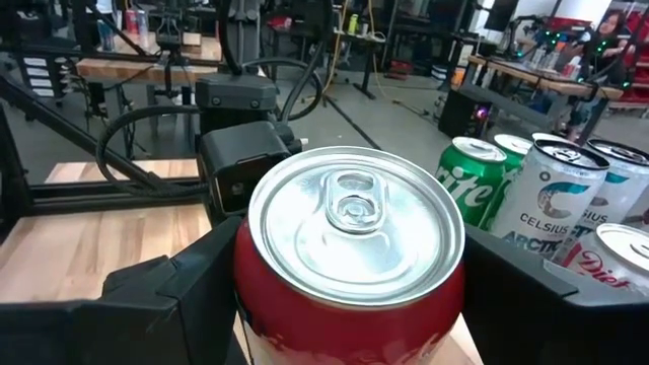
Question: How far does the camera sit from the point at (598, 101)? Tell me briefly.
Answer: The point at (598, 101) is at a depth of 2.88 metres.

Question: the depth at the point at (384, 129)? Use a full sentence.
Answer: In camera coordinates, the point at (384, 129) has a depth of 3.52 metres.

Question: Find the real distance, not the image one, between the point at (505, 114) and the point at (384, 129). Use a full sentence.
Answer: A straight line from the point at (505, 114) to the point at (384, 129) would be 1.32 metres long.

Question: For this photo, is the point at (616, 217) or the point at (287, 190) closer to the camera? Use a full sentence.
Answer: Of the point at (616, 217) and the point at (287, 190), the camera is closer to the point at (287, 190).

